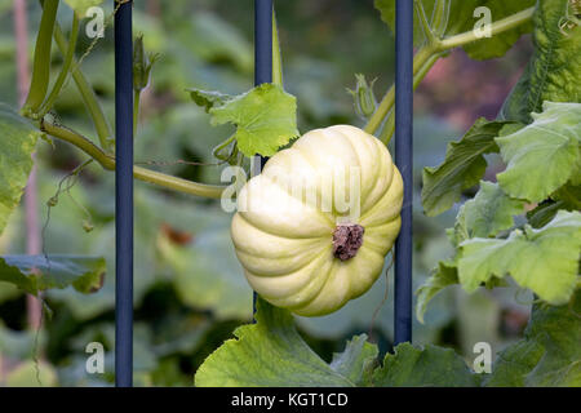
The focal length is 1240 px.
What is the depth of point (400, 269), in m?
1.064
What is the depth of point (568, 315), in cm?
103.0
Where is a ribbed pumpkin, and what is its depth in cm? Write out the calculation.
Pixel: (319, 221)
Edges: (271, 302), (369, 134)
Span in pixels = sqrt((369 - 271)**2 + (302 - 134)**2) = 194 px
Physical span ~ 16.0 cm
Depth = focal length * physical span / span in pixels = 1240 * 16.0 / 194 = 102.3 cm
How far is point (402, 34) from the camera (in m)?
1.059
